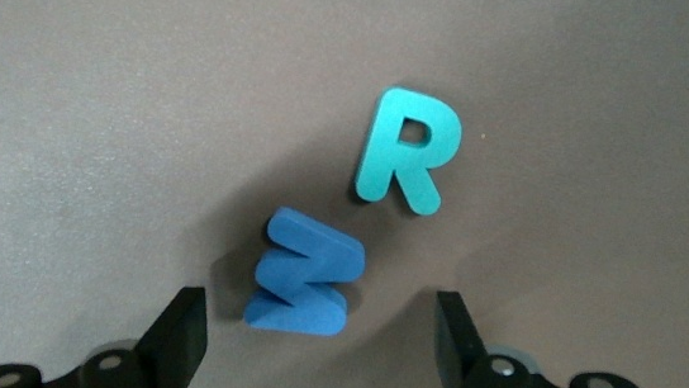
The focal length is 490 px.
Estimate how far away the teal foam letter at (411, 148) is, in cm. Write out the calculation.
Actual span ≈ 2.7 cm
Opposite edges: (400, 185), (427, 95)
Apparent span = √((427 - 400)² + (185 - 95)²) = 94 px
Distance from the camera = focal length · actual span / apparent span = 490 · 2.7 / 94 = 14.1 cm
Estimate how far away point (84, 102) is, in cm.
14.5
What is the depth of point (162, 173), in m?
0.150
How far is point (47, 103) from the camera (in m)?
0.145
